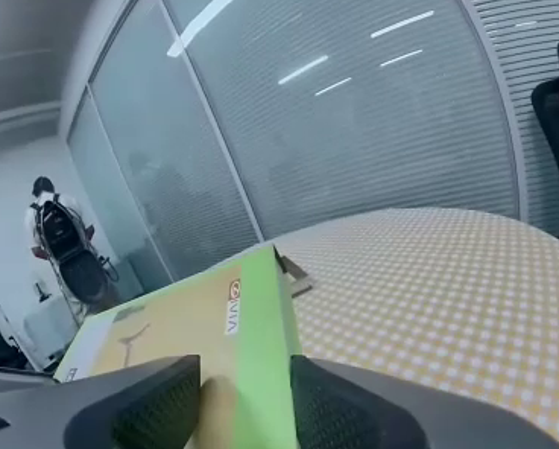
If I'm looking through this camera, how far away is the spot at pixel 230,440?
a) 107 mm
b) 75 mm
c) 37 mm
d) 53 mm
Answer:
b)
What's the depth to the spot at pixel 148,270?
a) 8662 mm
b) 1947 mm
c) 3202 mm
d) 5266 mm
Answer:
b)
Please tell me the depth of the spot at pixel 257,186 as seen from the camera.
a) 4661 mm
b) 1080 mm
c) 2244 mm
Answer:
b)
distance from camera to the spot at pixel 180,218?
a) 1435 mm
b) 795 mm
Answer:
a)
Estimate the camera's range to the spot at pixel 190,347.
a) 117 mm
b) 79 mm
Answer:
a)
